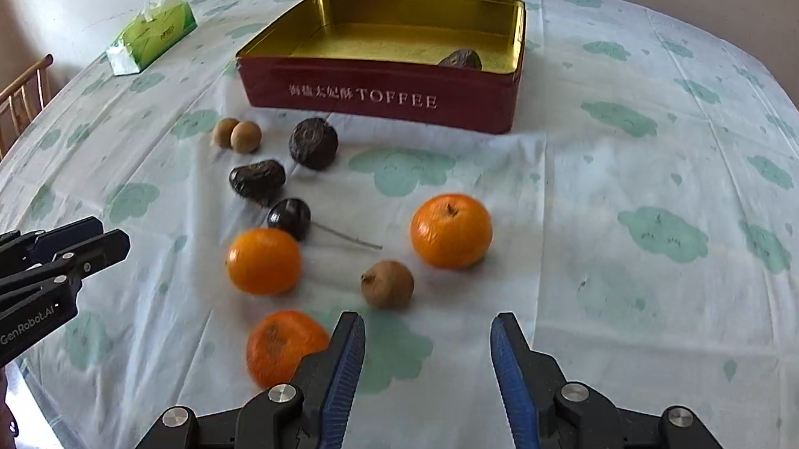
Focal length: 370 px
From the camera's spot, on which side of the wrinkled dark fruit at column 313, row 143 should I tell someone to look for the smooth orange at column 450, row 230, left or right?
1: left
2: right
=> 2: right
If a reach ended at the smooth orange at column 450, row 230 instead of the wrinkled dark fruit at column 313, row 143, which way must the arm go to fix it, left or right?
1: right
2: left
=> 2: left
